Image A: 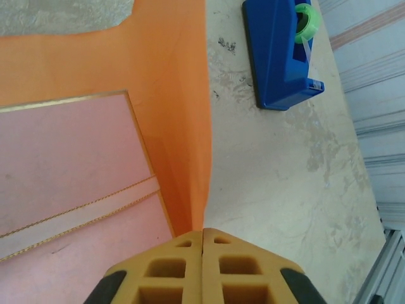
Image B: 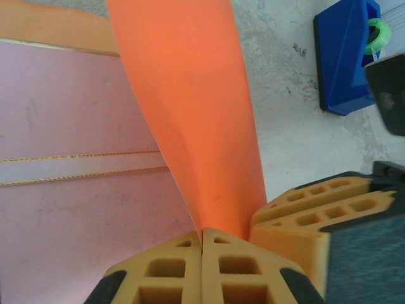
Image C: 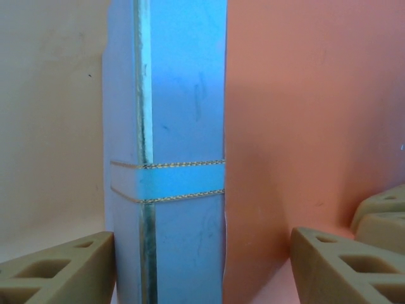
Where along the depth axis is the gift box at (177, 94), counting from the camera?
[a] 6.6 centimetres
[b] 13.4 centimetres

[a]

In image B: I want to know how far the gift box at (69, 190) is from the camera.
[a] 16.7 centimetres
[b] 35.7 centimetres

[a]

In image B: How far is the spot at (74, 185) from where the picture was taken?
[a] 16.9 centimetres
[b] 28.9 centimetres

[a]

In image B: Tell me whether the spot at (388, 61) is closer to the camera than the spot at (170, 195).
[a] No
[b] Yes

[b]

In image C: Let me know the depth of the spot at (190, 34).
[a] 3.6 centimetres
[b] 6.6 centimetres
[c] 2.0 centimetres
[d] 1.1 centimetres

[b]

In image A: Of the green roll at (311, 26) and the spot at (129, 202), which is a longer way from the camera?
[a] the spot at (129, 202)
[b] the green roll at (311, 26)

[b]

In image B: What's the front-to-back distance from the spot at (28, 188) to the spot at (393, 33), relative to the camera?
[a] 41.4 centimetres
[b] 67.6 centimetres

[a]

